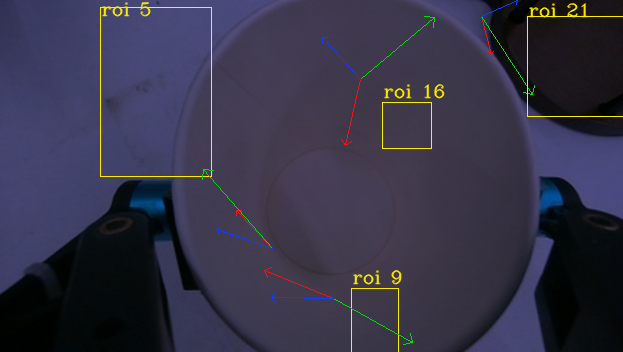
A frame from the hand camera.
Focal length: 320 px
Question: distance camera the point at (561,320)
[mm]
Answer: 62

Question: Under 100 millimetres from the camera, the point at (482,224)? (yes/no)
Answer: Yes.

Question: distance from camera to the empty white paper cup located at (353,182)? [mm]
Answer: 117

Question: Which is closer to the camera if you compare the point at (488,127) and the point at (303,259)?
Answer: point at (488,127)

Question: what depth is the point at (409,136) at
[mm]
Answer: 94

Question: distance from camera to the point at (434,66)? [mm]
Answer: 78

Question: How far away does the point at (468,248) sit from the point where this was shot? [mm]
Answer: 77

